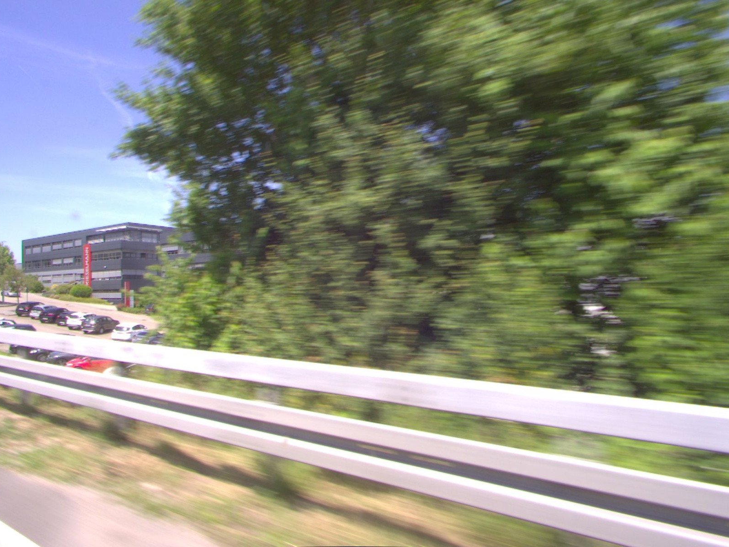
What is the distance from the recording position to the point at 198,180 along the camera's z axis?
8821 mm

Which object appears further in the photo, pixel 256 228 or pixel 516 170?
pixel 256 228

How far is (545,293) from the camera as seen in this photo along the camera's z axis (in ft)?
17.7

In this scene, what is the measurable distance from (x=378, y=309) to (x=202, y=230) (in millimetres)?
7175

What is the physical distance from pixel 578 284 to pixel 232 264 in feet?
22.1

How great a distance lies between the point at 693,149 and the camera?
577cm

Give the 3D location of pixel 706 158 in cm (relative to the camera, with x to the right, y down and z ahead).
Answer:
(432, -139, 581)

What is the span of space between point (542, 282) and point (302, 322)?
3132mm

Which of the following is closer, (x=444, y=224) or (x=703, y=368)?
(x=703, y=368)

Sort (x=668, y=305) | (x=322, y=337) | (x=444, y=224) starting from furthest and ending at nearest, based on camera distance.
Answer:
(x=322, y=337) > (x=444, y=224) > (x=668, y=305)

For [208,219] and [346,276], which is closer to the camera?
[346,276]

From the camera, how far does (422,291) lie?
5938 mm

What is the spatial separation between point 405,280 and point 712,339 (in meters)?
3.17

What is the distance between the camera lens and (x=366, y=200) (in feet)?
19.1

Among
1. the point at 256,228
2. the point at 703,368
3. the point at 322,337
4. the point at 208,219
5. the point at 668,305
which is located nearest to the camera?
the point at 703,368

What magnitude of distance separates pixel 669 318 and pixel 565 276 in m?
1.13

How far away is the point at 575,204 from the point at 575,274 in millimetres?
805

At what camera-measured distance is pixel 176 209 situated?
11.8 meters

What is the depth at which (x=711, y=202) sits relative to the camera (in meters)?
5.19

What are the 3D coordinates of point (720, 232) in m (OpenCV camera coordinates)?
(3.82, -0.42, 4.94)

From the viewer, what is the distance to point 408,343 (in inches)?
233

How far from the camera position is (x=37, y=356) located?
5317 millimetres

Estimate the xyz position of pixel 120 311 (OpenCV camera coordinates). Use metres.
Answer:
(-35.24, 5.30, 63.62)
